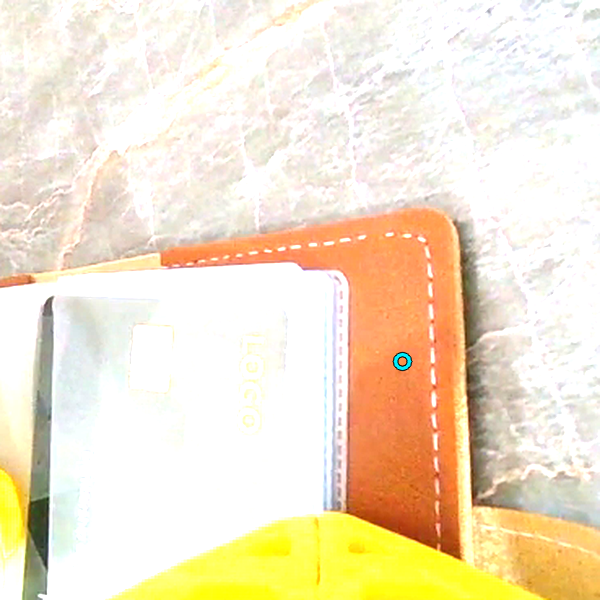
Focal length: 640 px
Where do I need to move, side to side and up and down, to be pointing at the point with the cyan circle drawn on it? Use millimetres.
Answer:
Correction is 11 millimetres right and 26 millimetres up.
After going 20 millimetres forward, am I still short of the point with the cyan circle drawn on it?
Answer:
nope
